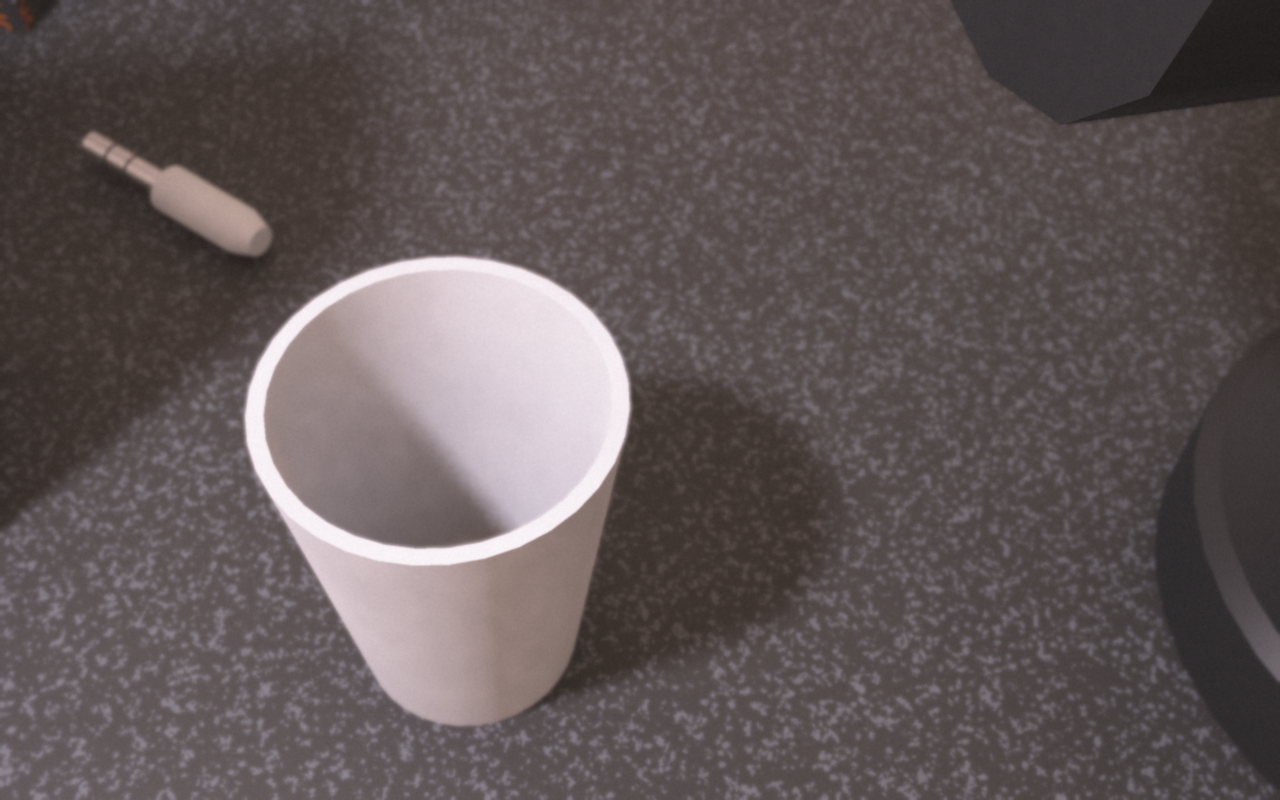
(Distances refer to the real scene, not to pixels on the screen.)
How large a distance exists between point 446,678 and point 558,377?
0.062 metres

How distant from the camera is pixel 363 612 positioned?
26.3cm

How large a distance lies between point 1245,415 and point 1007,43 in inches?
5.79

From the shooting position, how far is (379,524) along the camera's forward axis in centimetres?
31.2

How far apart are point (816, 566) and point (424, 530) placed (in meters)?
0.089

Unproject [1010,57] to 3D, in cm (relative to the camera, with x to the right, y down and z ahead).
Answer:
(5.2, -4.8, 20.8)

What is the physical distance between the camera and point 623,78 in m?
0.430

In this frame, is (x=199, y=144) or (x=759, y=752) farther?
(x=199, y=144)

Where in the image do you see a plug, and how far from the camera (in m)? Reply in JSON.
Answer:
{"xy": [188, 199], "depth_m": 0.381}

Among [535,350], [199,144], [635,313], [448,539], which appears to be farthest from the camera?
[199,144]

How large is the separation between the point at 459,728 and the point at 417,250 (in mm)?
136

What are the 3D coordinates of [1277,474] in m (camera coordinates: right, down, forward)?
(0.134, 0.016, 0.310)

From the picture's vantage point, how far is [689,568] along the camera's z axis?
0.333 m

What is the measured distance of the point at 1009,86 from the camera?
0.209 meters

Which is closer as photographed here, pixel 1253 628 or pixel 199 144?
pixel 1253 628

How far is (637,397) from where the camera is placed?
1.186 feet

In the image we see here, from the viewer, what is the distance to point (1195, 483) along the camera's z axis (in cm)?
31.3

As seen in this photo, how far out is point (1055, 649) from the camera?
0.323 metres
